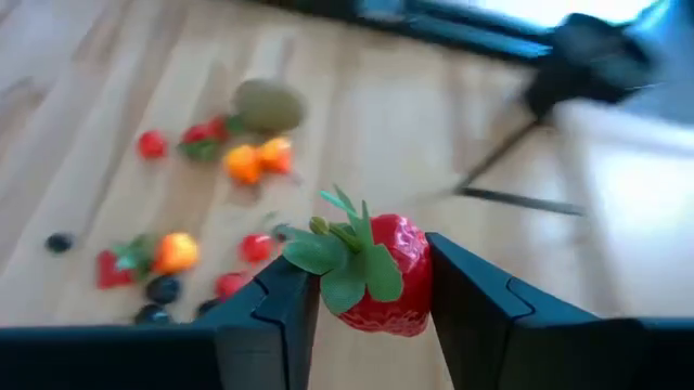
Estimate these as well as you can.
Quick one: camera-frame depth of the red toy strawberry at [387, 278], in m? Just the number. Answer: 0.085
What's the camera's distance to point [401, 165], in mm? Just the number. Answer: 376
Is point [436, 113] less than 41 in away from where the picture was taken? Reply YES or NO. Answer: YES.
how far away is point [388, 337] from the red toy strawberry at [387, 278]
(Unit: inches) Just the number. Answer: 9.1
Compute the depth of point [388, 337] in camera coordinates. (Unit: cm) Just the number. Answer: 29.3
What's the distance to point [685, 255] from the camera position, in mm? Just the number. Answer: 203
